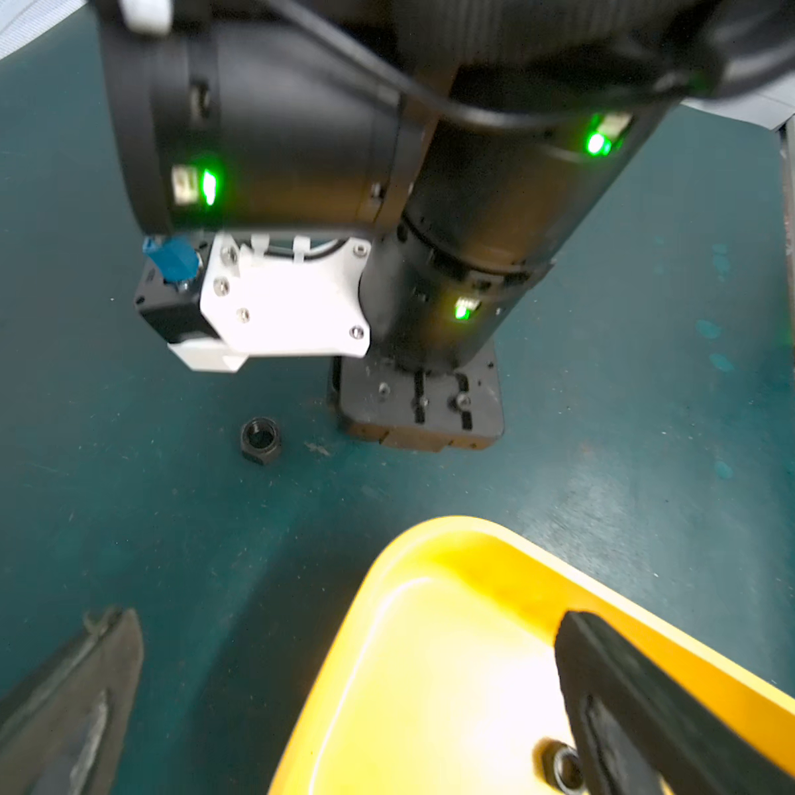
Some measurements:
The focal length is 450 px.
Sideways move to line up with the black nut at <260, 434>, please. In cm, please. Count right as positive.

-5.3

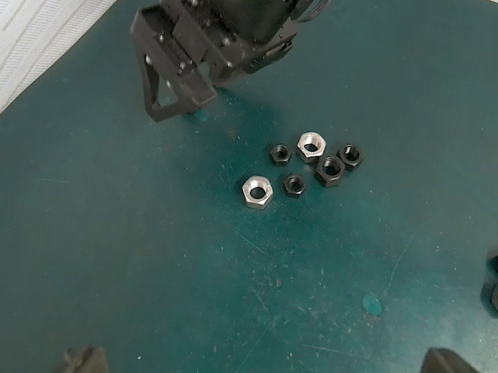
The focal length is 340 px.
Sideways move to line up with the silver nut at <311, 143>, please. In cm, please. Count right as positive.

+4.3

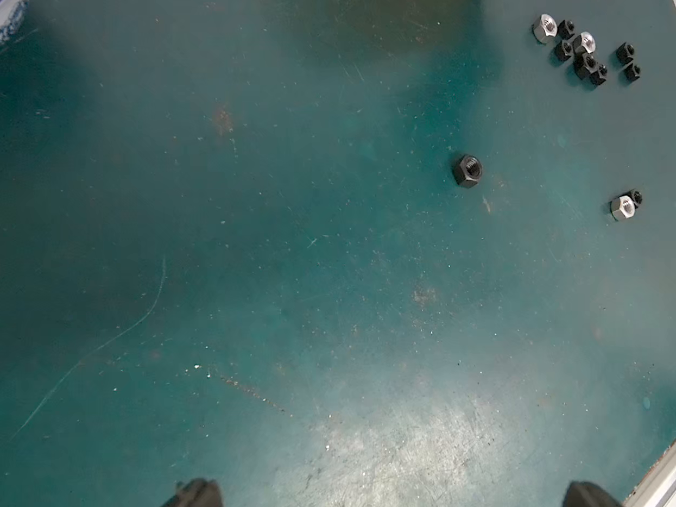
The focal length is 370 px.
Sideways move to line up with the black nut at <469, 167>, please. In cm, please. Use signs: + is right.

+6.8

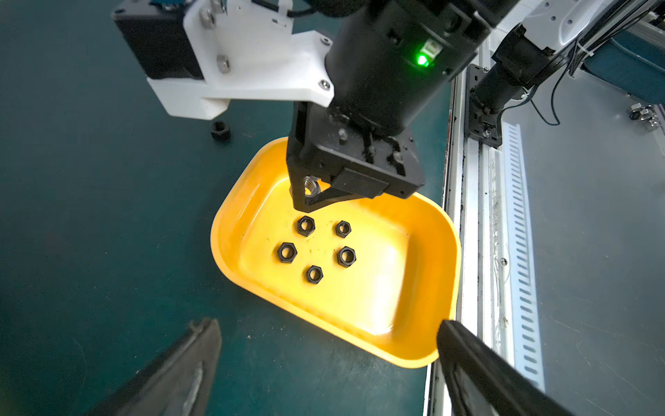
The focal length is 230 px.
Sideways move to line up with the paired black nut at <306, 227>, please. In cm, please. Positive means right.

-2.9

